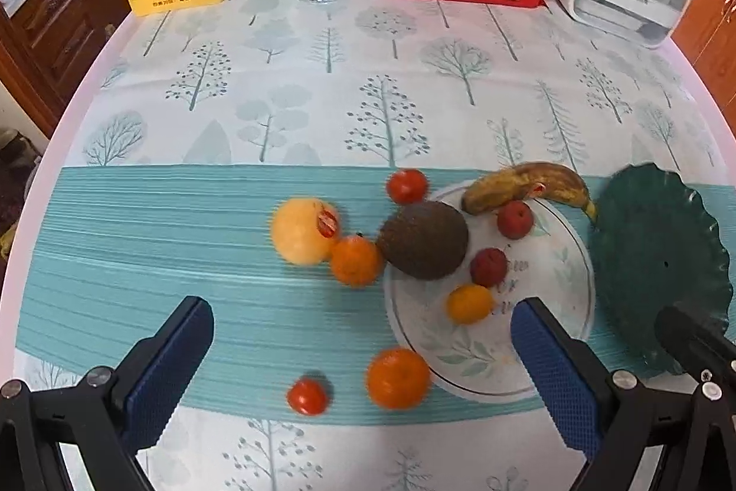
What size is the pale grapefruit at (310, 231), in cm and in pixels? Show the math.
Actual size ~ 5.5 cm
Endpoints: (269, 231), (340, 231)
Size in pixels = 340 - 269 = 71 px
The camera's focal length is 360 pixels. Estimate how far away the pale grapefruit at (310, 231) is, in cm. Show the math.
Distance = focal length * actual size / size in pixels = 360 * 5.5 / 71 = 27.9 cm
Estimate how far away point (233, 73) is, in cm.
41.3
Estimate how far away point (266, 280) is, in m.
0.293
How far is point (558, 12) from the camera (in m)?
0.519
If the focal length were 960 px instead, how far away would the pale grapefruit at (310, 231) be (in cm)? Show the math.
Distance = focal length * actual size / size in pixels = 960 * 5.5 / 71 = 74.4 cm
